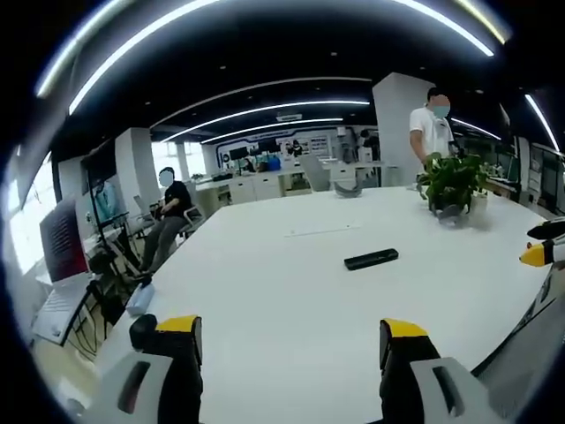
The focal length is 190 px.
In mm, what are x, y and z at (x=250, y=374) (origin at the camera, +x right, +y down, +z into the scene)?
(-63, 222, 212)

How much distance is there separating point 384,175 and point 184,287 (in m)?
3.22

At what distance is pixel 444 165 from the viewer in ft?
1.81

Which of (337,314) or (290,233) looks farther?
(290,233)

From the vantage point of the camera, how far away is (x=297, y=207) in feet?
3.17

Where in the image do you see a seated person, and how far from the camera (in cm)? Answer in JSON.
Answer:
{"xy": [168, 222], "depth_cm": 184.7}

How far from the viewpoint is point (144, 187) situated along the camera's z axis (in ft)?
9.84

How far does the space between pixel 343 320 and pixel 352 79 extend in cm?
392.6

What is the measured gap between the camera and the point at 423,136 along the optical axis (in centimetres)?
108.5

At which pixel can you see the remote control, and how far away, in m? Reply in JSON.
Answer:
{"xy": [371, 259], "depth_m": 0.434}

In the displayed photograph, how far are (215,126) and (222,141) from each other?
24.45 inches

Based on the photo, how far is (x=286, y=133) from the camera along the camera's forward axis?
5012 millimetres

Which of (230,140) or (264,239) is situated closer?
(264,239)

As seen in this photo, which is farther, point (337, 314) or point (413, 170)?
point (413, 170)

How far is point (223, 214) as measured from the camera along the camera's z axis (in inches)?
41.93

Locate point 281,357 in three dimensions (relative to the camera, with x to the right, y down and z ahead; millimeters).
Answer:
(-17, 204, 240)

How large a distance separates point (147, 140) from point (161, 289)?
14.527 ft

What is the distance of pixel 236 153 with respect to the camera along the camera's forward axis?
4726 mm

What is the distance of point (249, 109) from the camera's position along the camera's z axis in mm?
3743
